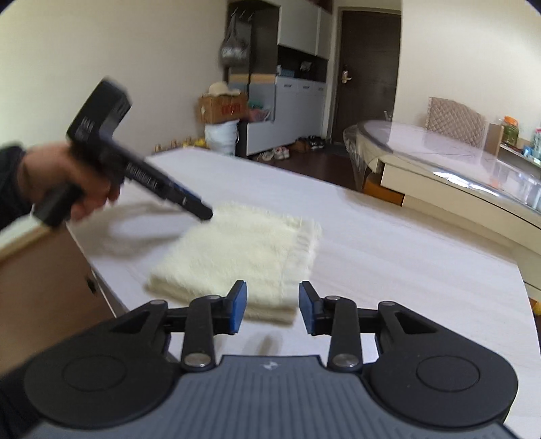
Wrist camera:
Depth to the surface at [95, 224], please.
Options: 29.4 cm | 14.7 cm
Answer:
29.4 cm
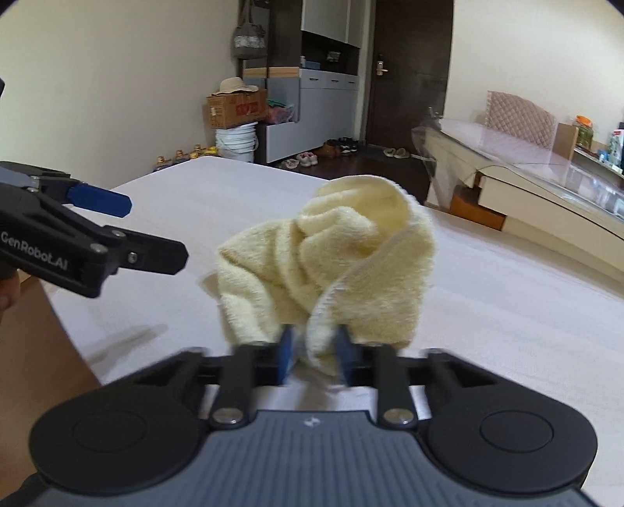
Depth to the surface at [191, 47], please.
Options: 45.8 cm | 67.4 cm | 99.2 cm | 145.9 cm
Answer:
145.9 cm
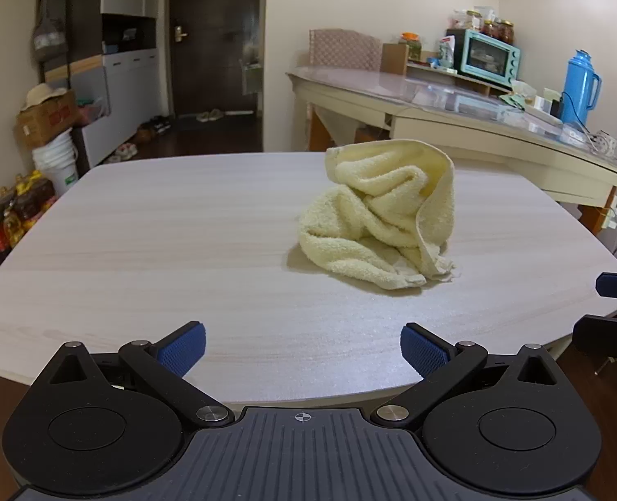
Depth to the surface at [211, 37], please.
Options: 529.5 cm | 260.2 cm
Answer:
260.2 cm
